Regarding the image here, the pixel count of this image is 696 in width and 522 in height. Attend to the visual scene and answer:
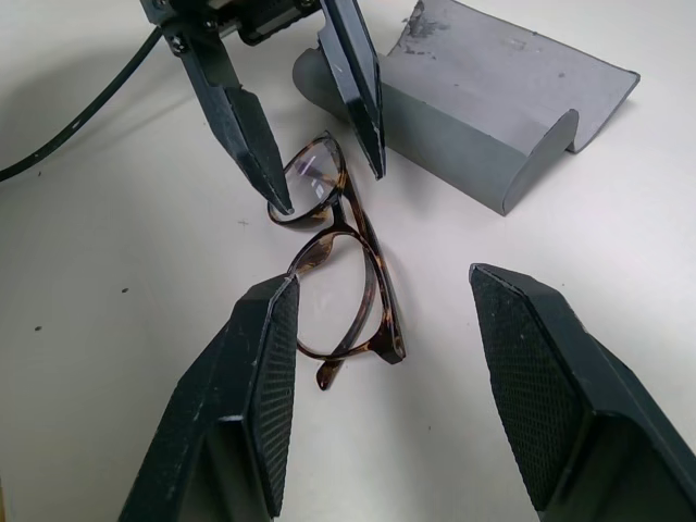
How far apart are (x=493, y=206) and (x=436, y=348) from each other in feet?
0.248

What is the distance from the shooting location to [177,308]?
18.1 centimetres

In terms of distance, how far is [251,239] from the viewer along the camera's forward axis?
0.202 meters

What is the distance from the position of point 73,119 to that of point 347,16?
203 millimetres

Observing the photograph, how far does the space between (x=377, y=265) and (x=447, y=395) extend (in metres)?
0.060

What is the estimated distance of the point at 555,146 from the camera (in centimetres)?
19.7

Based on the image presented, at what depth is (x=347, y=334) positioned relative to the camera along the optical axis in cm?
16.9

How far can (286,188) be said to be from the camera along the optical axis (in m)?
0.170

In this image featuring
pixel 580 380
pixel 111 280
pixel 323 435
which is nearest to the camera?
pixel 580 380

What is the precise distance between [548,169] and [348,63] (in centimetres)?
11.8

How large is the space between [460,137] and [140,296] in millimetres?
155

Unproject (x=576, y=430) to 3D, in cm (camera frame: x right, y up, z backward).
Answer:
(3.3, -2.4, -6.0)

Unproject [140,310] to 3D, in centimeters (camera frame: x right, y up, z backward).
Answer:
(-8.5, -2.1, -18.1)

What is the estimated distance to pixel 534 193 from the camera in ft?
0.678

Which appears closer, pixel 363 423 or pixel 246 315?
pixel 246 315

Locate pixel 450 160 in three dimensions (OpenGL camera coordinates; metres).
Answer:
(0.050, 0.046, -0.198)

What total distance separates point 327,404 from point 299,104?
0.181 meters

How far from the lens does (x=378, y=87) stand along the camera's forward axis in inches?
6.72

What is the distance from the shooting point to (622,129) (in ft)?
0.749

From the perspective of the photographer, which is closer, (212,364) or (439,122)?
(212,364)

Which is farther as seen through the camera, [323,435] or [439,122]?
[439,122]

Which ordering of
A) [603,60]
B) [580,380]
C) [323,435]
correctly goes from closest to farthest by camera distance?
[580,380], [323,435], [603,60]

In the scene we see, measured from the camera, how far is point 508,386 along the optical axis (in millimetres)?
83
